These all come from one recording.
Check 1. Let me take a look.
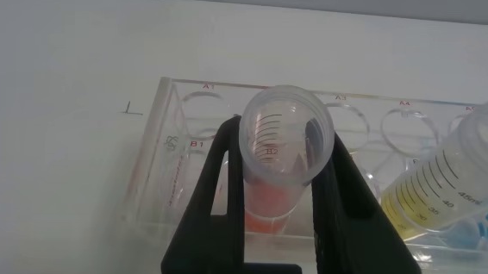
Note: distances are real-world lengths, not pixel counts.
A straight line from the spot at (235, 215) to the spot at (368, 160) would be 14.5cm long.
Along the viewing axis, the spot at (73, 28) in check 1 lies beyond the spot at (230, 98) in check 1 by 5.7cm.
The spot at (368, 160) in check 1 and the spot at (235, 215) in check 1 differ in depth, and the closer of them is the spot at (235, 215) in check 1.
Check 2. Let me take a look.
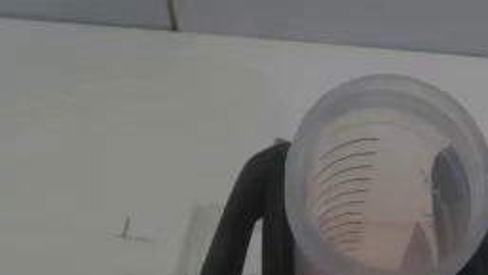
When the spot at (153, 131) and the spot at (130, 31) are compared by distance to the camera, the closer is the spot at (153, 131).
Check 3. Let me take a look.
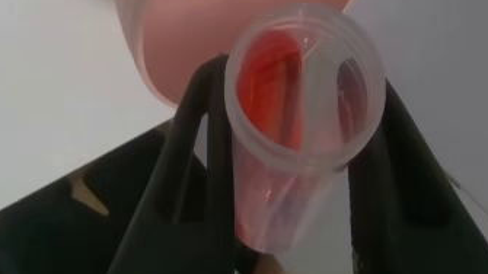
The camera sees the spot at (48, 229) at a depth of 86.7cm.
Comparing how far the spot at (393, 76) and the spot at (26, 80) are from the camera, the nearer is the spot at (26, 80).
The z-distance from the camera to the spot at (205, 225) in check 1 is 7.8cm.
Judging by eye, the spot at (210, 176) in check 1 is 9.4cm from the camera.
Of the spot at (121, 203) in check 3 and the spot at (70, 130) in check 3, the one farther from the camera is the spot at (121, 203) in check 3.
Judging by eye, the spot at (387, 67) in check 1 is 26.2cm from the camera.
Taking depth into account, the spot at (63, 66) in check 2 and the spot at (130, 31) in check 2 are 4.9cm apart.
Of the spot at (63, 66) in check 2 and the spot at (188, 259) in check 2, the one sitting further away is the spot at (63, 66) in check 2.
